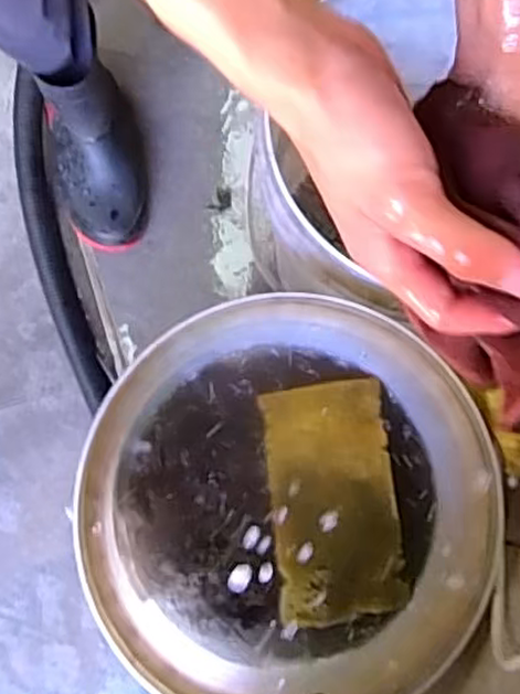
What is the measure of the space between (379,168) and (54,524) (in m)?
0.838

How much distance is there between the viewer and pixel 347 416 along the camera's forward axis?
685 millimetres

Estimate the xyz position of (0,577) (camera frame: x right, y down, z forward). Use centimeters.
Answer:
(-32.5, 28.8, 97.1)

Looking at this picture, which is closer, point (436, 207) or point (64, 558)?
point (436, 207)

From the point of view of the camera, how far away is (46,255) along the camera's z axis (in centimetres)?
96.7

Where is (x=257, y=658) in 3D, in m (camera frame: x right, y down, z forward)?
(-0.002, 0.261, 0.656)

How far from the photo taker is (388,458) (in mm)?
677

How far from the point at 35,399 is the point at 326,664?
1.700ft

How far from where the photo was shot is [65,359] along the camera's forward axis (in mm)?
974

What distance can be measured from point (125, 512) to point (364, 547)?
21.1 centimetres

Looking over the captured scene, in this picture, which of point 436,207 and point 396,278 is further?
point 396,278

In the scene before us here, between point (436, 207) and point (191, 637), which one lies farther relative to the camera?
point (191, 637)

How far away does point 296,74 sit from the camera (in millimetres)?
267

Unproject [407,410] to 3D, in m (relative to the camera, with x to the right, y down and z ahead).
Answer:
(0.131, 0.056, 0.675)

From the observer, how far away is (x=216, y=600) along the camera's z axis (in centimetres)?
66.4

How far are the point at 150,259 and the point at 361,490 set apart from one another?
44.4cm

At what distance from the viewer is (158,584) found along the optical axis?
665mm

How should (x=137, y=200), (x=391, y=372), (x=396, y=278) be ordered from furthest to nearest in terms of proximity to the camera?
(x=137, y=200) > (x=391, y=372) > (x=396, y=278)

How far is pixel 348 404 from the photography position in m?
0.687

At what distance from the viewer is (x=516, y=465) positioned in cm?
54.0

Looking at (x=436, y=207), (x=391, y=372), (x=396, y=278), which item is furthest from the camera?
(x=391, y=372)

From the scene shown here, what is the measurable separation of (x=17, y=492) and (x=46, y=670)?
0.721ft

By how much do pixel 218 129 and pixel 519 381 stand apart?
0.734 meters
